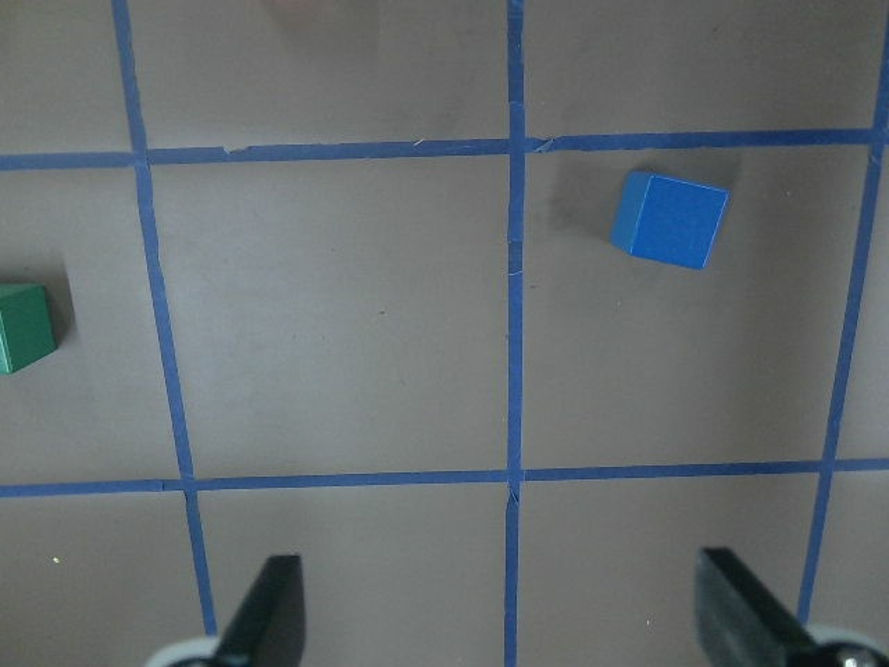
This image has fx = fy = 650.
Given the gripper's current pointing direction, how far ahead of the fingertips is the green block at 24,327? About 26.7 cm.
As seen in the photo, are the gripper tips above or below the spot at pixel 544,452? Below.
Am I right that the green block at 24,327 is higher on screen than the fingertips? Yes.
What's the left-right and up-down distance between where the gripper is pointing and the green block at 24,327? Left 29.1 cm; up 3.2 cm.
